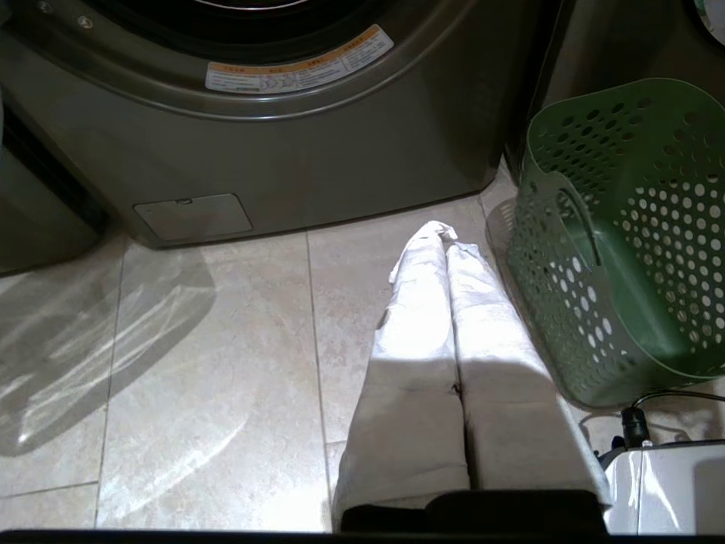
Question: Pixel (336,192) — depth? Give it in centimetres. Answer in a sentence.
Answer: I'd say 83.4 cm.

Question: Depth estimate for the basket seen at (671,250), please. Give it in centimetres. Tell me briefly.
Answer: 74.2 cm or so.

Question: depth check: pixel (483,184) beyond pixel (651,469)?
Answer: yes

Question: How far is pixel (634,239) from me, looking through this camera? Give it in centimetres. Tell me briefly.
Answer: 81.7 cm or so.

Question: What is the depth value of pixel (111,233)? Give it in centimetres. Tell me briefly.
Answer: Somewhere near 95.1 cm.

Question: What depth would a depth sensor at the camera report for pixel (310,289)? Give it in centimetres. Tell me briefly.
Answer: Close to 87.2 cm.

